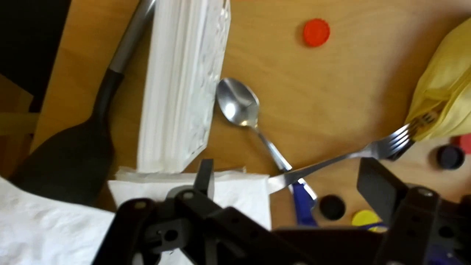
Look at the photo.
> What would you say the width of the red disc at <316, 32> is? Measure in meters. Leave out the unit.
0.033
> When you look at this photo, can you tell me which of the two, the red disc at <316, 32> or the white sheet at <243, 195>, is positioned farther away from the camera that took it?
red disc
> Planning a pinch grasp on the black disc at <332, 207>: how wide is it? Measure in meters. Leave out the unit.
0.032
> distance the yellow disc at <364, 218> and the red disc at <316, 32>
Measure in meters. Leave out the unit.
0.238
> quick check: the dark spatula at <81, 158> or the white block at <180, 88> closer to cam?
white block
